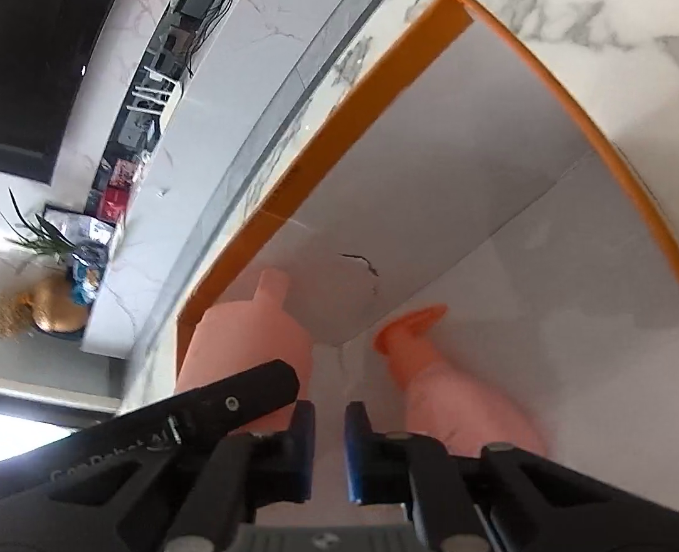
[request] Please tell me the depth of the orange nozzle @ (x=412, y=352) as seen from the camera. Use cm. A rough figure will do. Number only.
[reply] 21
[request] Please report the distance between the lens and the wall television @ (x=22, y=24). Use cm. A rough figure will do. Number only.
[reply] 122
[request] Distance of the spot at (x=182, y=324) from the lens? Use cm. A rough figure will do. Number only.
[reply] 24
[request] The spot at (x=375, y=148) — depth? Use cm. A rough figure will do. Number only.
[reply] 17
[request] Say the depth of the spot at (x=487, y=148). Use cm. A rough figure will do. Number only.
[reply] 18
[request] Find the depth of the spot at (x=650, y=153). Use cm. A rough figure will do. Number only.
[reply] 17
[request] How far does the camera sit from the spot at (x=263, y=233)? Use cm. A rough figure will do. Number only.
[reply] 20
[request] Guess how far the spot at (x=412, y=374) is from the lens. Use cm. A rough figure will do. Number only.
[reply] 20
